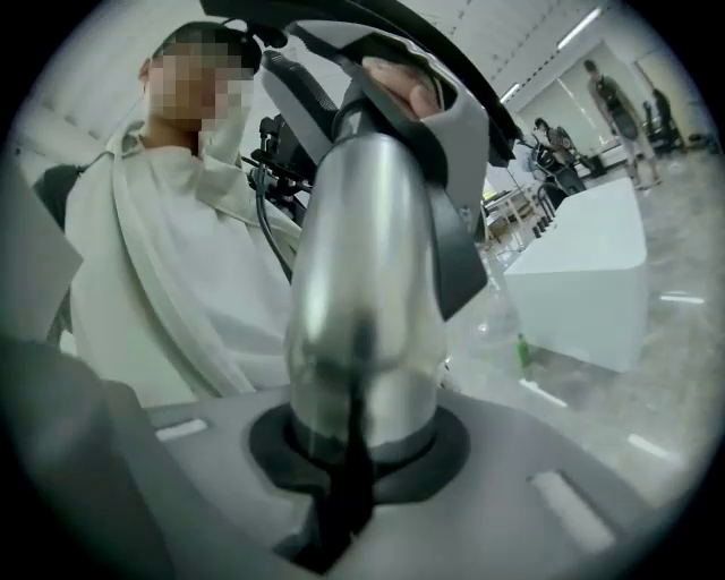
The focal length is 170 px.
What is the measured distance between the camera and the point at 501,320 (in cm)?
127.6

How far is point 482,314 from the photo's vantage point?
5.051 feet

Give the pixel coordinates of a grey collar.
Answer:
[459, 147]

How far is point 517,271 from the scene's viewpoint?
0.736 m

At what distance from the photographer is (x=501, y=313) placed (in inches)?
52.95

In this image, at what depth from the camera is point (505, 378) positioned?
79.9cm

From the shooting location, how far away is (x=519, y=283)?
73.2cm

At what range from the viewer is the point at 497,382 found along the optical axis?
0.821 meters

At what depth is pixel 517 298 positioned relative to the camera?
2.590ft
